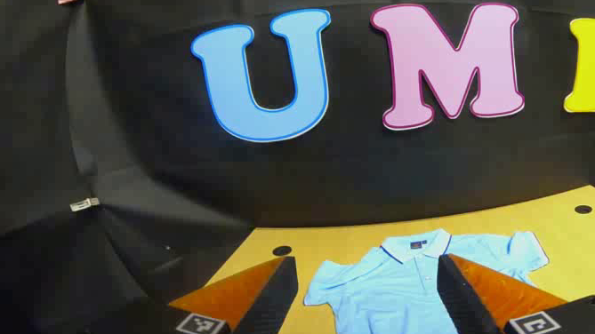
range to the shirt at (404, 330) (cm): 39.0
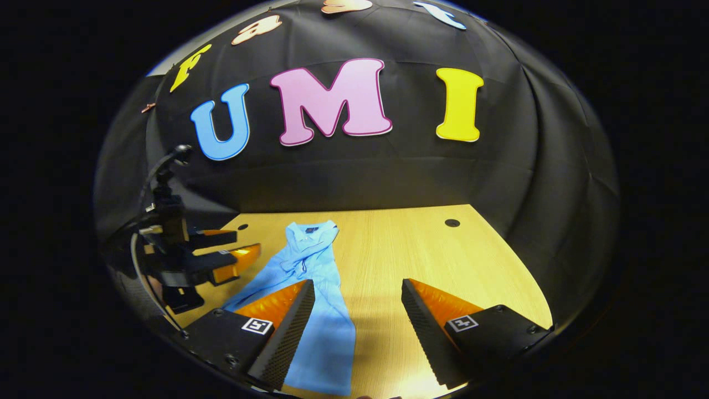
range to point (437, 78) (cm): 36.9
